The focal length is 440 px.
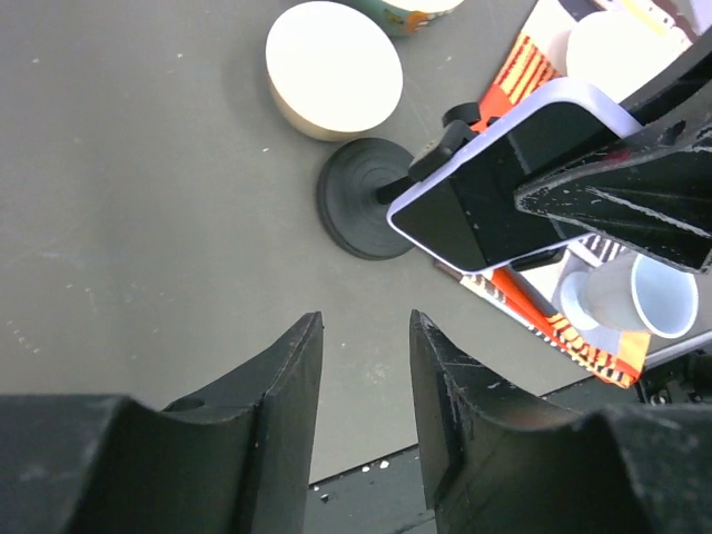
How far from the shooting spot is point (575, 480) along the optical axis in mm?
37

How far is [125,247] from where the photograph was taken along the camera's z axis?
1.089 feet

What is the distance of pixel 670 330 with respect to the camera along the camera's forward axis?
393 millimetres

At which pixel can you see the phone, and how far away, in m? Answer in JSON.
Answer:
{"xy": [501, 189], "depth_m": 0.205}

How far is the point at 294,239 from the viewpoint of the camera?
1.246ft

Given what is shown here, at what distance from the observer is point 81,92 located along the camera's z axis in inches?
13.33

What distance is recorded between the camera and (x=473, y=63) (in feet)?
1.593

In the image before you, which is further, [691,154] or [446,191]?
[446,191]

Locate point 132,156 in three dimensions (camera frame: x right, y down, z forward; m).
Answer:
(-0.183, -0.089, 0.344)

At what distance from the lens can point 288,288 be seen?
371 millimetres

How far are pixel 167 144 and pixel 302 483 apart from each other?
0.326m

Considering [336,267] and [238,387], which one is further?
[336,267]

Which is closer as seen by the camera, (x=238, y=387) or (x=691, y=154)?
(x=238, y=387)

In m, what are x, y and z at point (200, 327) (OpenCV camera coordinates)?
(-0.127, 0.047, 0.342)

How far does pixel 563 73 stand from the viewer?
1.741 feet

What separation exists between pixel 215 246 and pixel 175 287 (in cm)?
4.5

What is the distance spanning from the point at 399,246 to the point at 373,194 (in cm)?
5.4

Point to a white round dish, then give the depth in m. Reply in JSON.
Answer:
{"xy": [335, 69], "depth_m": 0.352}

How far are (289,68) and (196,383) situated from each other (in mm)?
255
